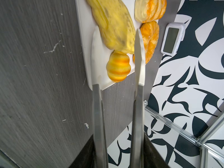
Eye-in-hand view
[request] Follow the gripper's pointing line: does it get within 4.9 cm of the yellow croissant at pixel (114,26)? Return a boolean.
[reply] false
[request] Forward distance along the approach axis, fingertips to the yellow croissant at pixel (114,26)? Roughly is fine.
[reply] approx. 14 cm
